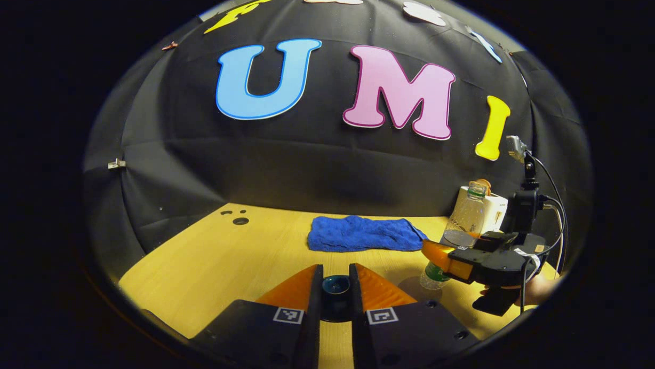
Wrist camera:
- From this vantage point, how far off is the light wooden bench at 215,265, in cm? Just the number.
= 26.8
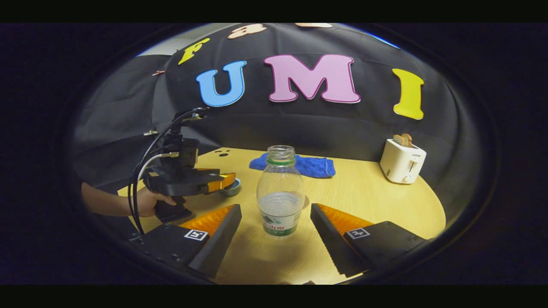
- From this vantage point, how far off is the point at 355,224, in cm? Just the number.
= 9.3
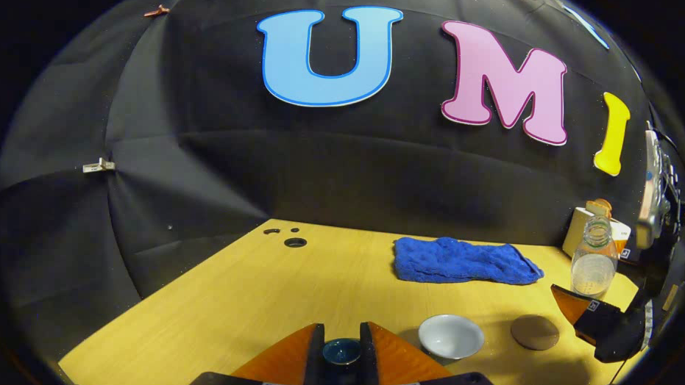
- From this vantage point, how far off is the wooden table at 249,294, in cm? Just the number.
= 31.8
